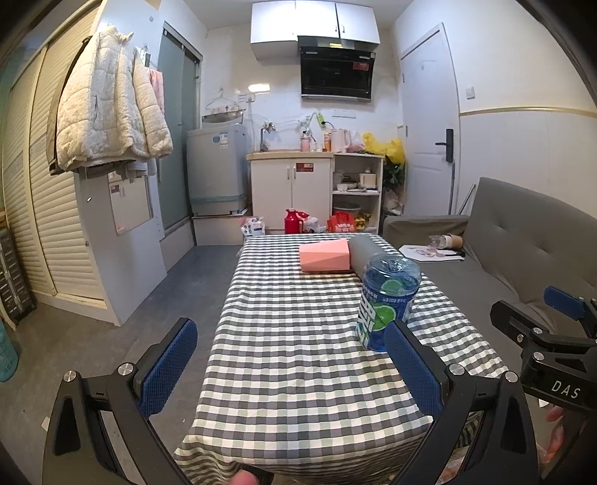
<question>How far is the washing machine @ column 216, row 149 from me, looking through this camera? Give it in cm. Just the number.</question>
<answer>173.0</answer>
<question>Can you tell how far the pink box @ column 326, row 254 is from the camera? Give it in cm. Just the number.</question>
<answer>43.8</answer>
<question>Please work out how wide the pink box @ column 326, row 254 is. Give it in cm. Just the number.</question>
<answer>5.9</answer>
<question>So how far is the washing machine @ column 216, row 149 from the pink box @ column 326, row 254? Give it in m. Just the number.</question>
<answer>1.719</answer>
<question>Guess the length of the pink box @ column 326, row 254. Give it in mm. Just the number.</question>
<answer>97</answer>
